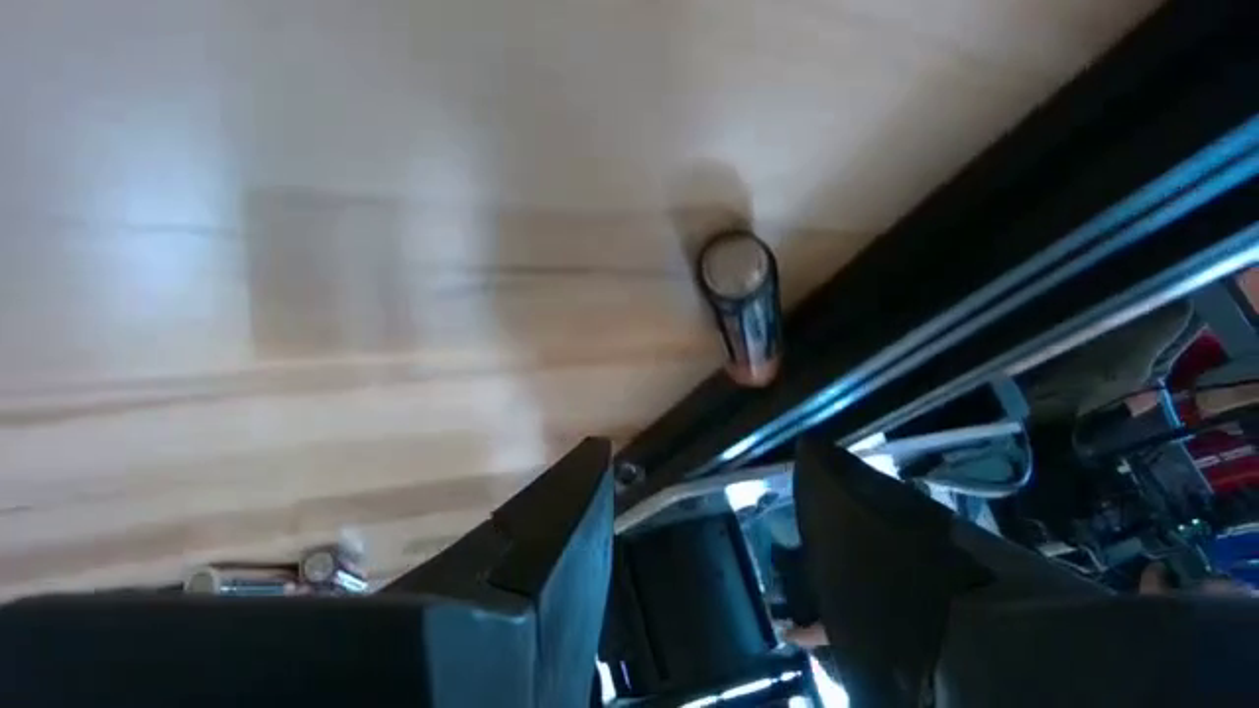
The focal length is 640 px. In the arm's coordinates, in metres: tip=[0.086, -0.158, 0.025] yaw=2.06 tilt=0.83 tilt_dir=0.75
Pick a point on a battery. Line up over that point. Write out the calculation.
Battery: pixel (736, 266)
Where the gripper would land: (641, 293)
Error right in the image ≈ 0.016 m
Error up in the image ≈ 0.013 m
Image right, in the arm's axes = (cos(yaw), sin(yaw)) = (cos(2.06), sin(2.06)) = (-0.470, 0.883)
Image up, in the arm's axes = (-sin(yaw), cos(yaw)) = (-0.883, -0.470)
Move = error right × image right + error up × image up = 0.016 × (-0.470, 0.883) + 0.013 × (-0.883, -0.470) = (-0.019, 0.008) m
New position = tip + move = (0.086, -0.158) + (-0.019, 0.008) = (0.067, -0.150) m
Length of the move = √((-0.019)² + 0.008²) = 0.021 m
Lined up before the move (within 0.02 m)? 0.021 ≥ 0.02, so no
